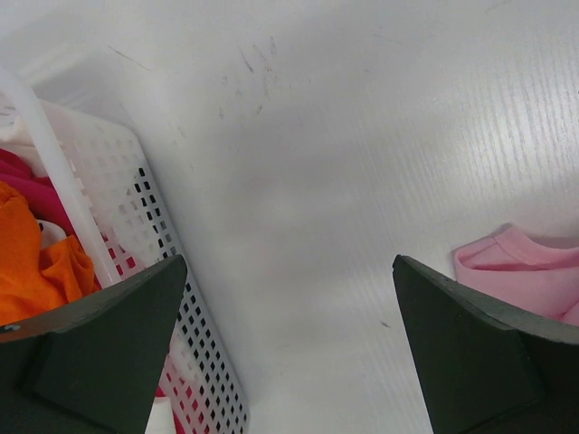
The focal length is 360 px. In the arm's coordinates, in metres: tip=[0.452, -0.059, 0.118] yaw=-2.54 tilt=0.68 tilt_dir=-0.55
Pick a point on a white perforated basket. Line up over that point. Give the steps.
White perforated basket: at (93, 158)
Spot straight below the gripper: (336, 208)
Offset right in the picture ≈ -0.132 m
Offset up in the picture ≈ 0.038 m
Picture right, in the arm's axes = (cos(yaw), sin(yaw)) = (cos(-2.54), sin(-2.54)) = (-0.824, -0.566)
Picture up, in the arm's axes = (-sin(yaw), cos(yaw)) = (0.566, -0.824)
Move = offset right × picture right + offset up × picture up = -0.132 × (-0.824, -0.566) + 0.038 × (0.566, -0.824) = (0.130, 0.043) m
New position = tip + move = (0.452, -0.059) + (0.130, 0.043) = (0.582, -0.016) m
Distance to move = √(0.130² + 0.043²) = 0.137 m
Lined up before the move (within 0.02 m)? 0.137 ≥ 0.02, so no
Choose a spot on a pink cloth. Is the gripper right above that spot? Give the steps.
Pink cloth: at (534, 276)
Spot straight below the gripper: (336, 208)
Offset right in the picture ≈ 0.120 m
Offset up in the picture ≈ -0.029 m
Picture right, in the arm's axes = (cos(yaw), sin(yaw)) = (cos(-2.54), sin(-2.54)) = (-0.824, -0.566)
Picture up, in the arm's axes = (-sin(yaw), cos(yaw)) = (0.566, -0.824)
Move = offset right × picture right + offset up × picture up = 0.120 × (-0.824, -0.566) + (-0.029) × (0.566, -0.824) = (-0.115, -0.044) m
New position = tip + move = (0.452, -0.059) + (-0.115, -0.044) = (0.337, -0.103) m
Distance to move = √((-0.115)² + (-0.044)²) = 0.123 m
Lined up (within 0.02 m)? 0.123 ≥ 0.02, so no
